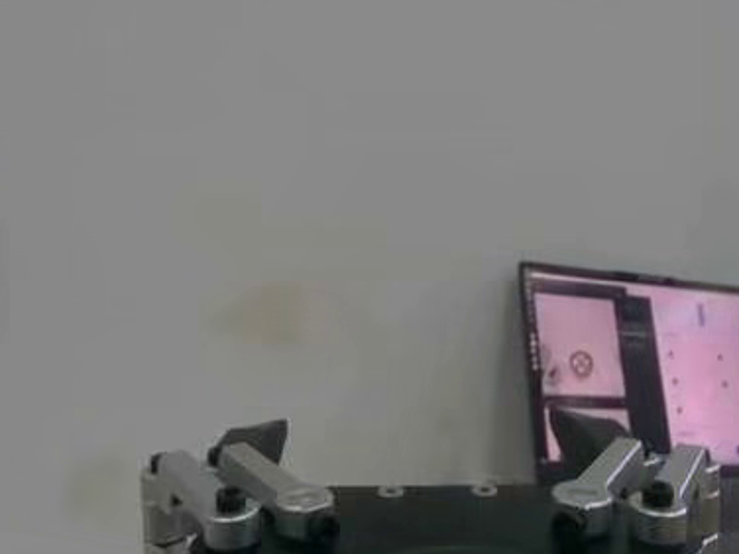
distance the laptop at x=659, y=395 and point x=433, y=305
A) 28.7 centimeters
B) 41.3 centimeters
A)
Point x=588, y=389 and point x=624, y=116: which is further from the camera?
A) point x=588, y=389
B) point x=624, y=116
B)
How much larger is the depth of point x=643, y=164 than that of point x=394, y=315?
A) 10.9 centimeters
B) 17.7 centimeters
A)
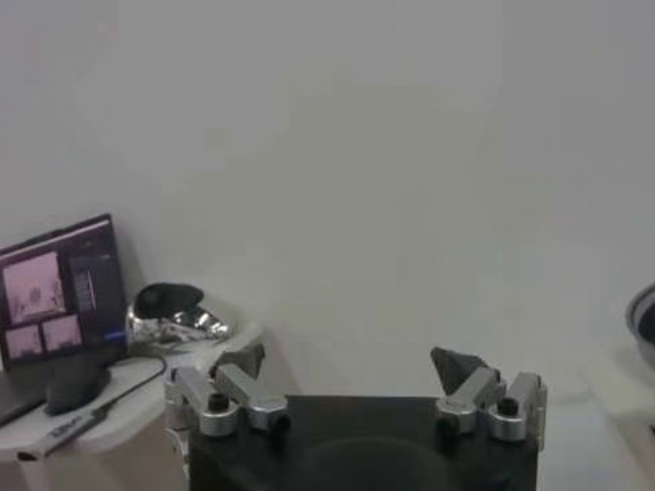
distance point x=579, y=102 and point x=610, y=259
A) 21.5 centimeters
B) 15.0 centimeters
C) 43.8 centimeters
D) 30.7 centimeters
A)
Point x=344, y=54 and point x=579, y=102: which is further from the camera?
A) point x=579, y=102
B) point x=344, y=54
B)
